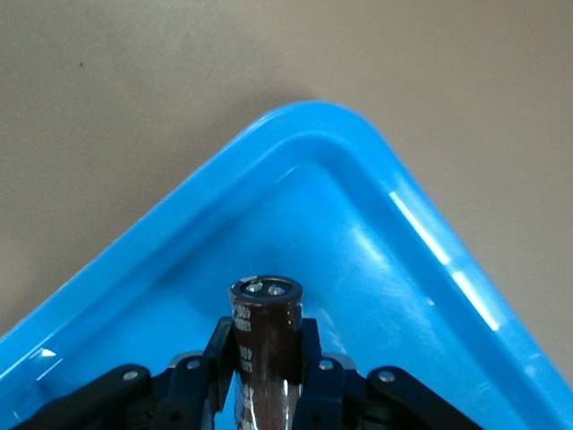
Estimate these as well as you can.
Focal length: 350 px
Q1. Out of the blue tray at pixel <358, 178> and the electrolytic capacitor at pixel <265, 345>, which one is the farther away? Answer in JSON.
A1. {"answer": "blue tray"}

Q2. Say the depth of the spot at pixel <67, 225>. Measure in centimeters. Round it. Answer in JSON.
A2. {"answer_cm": 18}

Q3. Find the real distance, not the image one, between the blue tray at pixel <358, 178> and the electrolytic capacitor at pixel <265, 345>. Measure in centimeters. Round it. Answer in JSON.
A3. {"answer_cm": 8}

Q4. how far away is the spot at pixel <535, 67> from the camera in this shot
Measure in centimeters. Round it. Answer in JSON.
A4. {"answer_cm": 16}

